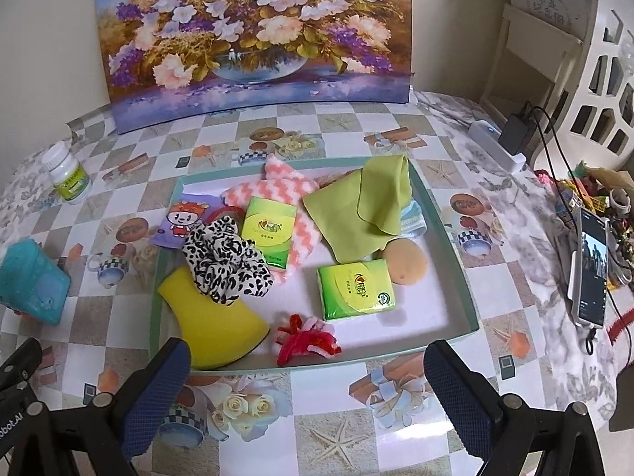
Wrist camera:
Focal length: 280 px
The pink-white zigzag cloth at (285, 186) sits 293 mm from the camera.
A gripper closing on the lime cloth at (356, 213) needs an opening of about 100 mm.
